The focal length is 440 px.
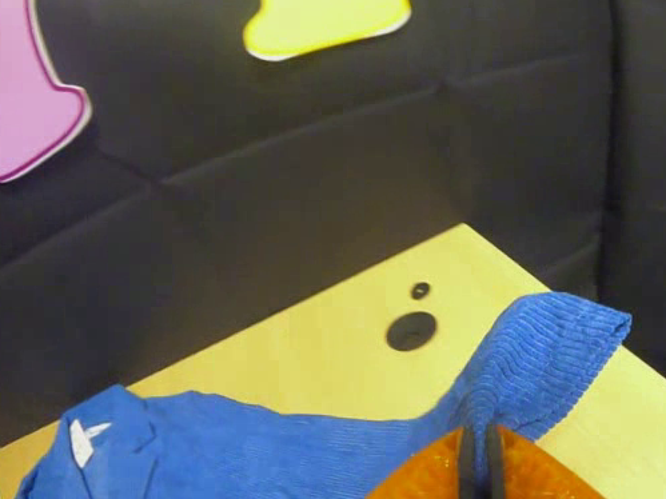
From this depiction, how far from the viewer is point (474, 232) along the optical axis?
1.728 feet

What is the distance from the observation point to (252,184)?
0.45 metres

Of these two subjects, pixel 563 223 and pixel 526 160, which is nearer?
pixel 526 160

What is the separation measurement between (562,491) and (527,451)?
26 mm

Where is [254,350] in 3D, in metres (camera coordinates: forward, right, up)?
(0.489, -0.099, -0.130)

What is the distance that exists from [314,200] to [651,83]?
1.609 feet

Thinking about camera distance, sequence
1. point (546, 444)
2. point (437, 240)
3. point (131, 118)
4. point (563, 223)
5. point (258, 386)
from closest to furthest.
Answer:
point (546, 444) < point (131, 118) < point (258, 386) < point (437, 240) < point (563, 223)

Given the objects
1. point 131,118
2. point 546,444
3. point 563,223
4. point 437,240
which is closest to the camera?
point 546,444

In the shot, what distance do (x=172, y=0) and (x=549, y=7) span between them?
1.425 ft

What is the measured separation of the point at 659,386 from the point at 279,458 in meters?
0.31

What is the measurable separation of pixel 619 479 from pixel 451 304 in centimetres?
26.1

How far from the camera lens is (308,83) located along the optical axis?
0.41 meters

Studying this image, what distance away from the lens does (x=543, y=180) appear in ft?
1.81

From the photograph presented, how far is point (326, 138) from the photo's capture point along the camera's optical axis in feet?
1.46

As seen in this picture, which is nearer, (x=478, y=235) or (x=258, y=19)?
(x=258, y=19)

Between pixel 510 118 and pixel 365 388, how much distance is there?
40.2cm

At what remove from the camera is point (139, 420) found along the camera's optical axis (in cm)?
43.8

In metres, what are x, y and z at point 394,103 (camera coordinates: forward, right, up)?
(0.441, 0.058, 0.181)

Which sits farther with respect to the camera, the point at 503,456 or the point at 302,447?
the point at 302,447

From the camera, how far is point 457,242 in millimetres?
526

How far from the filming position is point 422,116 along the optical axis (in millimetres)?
458

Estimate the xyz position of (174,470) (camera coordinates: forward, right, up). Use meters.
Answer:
(0.341, -0.174, -0.227)

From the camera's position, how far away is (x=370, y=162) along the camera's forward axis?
0.47 m
